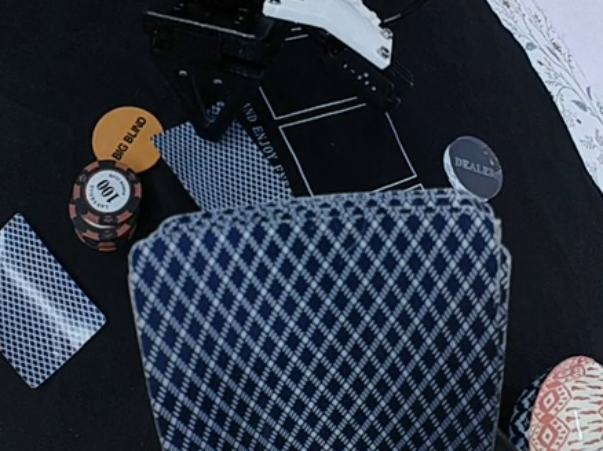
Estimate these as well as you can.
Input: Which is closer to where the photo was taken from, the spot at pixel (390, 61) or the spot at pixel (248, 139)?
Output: spot at pixel (390, 61)
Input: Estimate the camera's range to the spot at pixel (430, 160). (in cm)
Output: 37.5
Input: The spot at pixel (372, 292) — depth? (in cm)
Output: 6.3
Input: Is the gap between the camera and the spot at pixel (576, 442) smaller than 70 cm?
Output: yes
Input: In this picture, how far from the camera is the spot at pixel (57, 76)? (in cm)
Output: 28.2
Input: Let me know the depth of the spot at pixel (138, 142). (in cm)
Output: 28.9
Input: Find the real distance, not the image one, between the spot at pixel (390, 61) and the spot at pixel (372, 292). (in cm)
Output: 20.6
